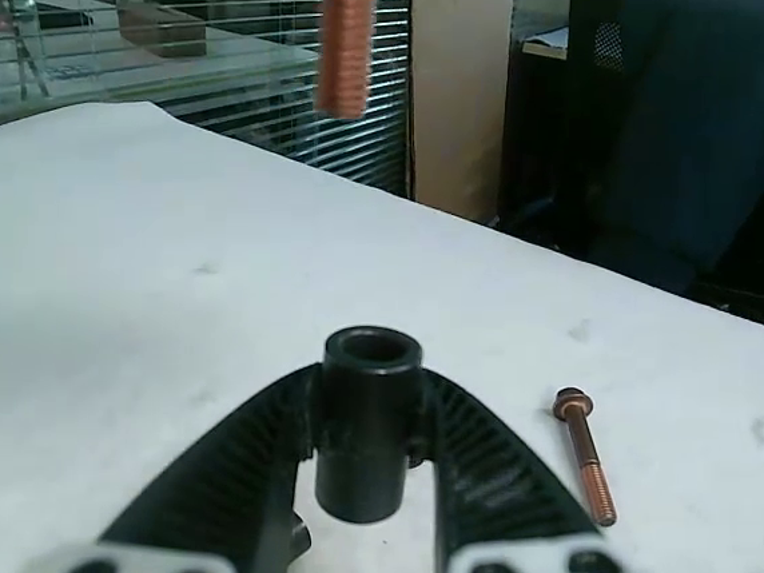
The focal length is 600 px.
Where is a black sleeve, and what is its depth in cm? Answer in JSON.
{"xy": [370, 417], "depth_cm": 11.2}
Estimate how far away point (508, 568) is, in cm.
7.5
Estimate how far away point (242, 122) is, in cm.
103.2
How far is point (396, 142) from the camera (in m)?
1.319
